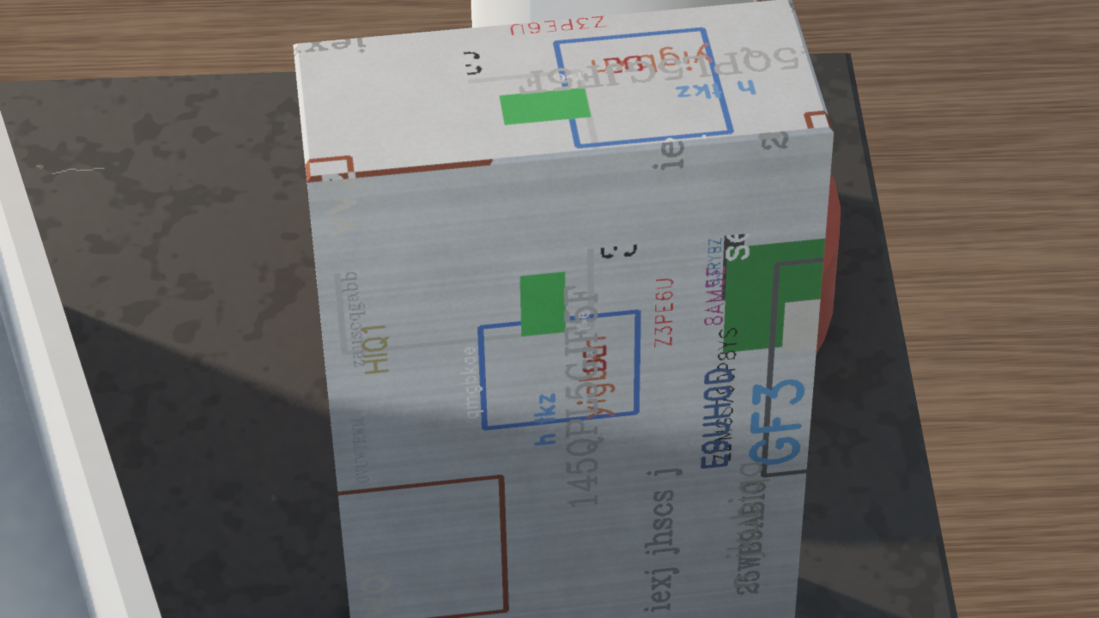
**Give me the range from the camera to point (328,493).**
64.9 cm

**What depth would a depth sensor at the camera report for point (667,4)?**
59.1 cm

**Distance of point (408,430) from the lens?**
52.9 cm

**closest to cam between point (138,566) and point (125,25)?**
point (138,566)

